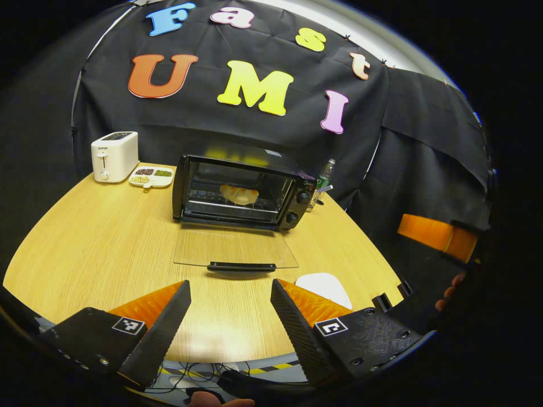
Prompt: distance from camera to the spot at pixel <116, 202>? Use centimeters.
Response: About 34.3 centimeters.

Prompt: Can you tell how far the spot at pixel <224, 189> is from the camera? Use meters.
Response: Looks like 0.416 meters.

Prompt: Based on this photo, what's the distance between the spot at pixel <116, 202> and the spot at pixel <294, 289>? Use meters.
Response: approx 0.481 meters

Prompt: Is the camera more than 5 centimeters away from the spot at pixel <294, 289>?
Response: yes

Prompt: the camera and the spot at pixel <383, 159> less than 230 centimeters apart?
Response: yes

